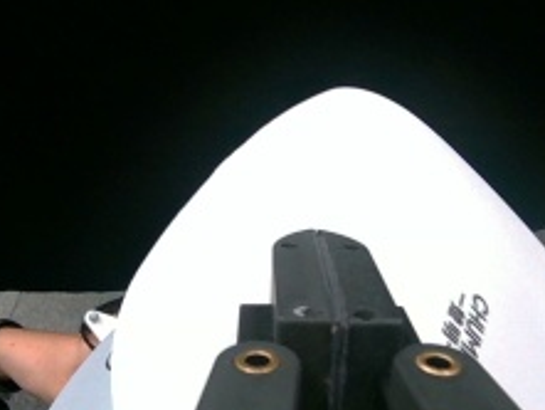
The spot at pixel [129, 245] is how far from the camera? Give it in m. Digits only. -> 1.36
I'd like the distance from the camera to the spot at pixel [136, 179]. Give it in m. Digits only. -> 1.26
Which is nearest the camera out of the spot at pixel [20, 396] and the spot at pixel [403, 344]? -> spot at pixel [403, 344]
